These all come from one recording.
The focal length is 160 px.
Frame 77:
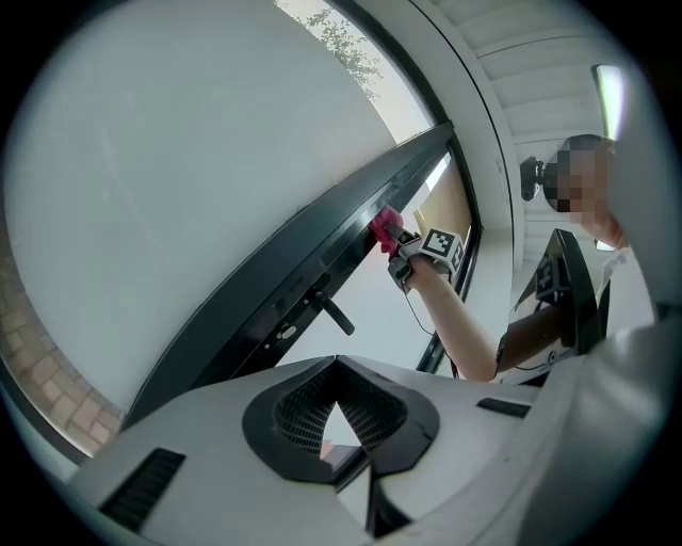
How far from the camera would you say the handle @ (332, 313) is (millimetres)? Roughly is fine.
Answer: 281
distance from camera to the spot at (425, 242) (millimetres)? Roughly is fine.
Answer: 308
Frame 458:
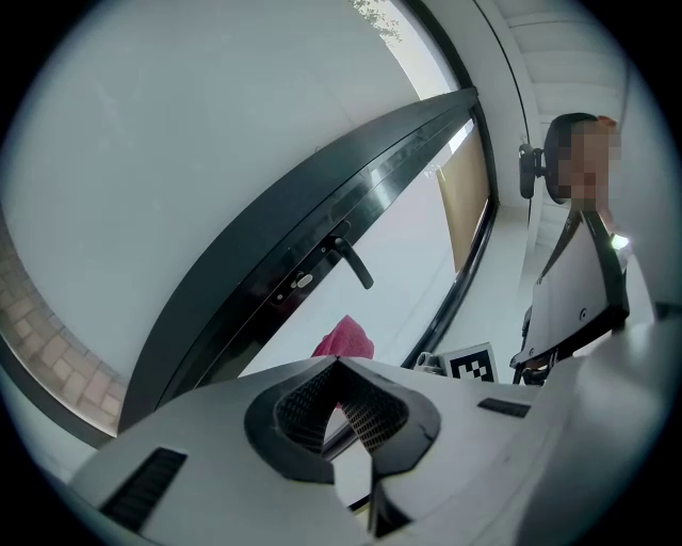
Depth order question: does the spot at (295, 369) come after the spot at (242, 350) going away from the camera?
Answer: no
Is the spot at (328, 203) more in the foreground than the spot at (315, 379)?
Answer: no
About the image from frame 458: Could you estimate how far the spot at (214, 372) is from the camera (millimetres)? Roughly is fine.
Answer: 207
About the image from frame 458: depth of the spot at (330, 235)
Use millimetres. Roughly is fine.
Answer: 262
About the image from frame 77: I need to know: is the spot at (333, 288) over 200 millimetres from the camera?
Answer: yes
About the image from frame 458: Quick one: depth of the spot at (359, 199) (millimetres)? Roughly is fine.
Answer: 271
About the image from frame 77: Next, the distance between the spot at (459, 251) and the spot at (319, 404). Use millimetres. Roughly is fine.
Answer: 339
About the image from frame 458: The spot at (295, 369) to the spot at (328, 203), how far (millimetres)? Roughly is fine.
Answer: 222
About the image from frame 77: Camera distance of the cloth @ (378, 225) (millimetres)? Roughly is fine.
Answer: 369
